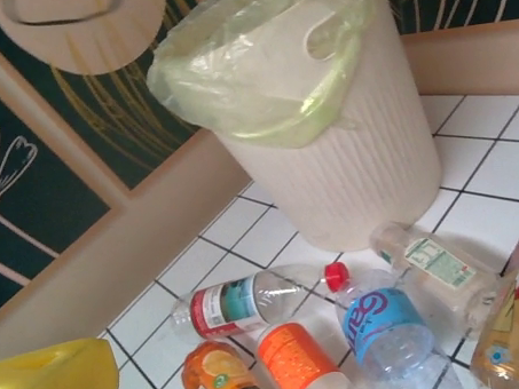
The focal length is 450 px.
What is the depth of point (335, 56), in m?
0.409
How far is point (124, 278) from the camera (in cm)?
78.0
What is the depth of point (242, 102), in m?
0.415
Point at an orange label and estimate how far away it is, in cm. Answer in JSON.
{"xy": [295, 359], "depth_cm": 41.2}
